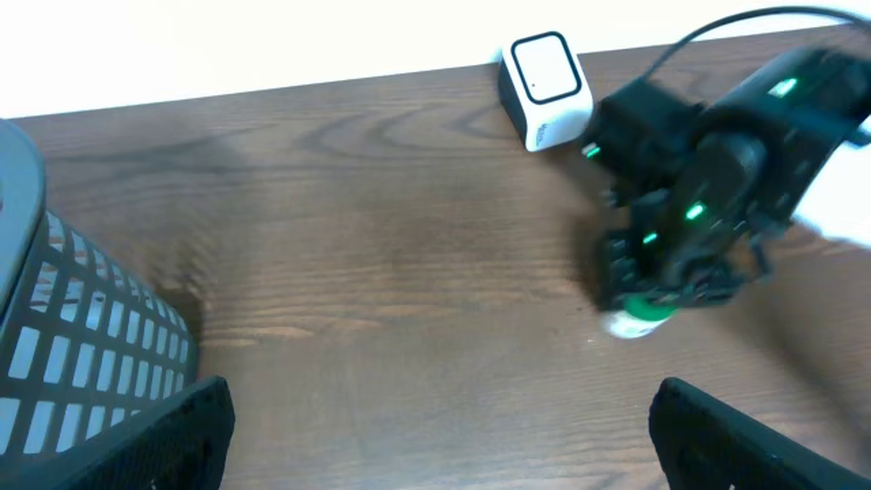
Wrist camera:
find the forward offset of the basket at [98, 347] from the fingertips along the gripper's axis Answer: 0.158 meters
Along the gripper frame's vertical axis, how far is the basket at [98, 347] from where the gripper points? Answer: 0.115 meters down
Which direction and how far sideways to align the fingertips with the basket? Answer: 0.224 meters to the left
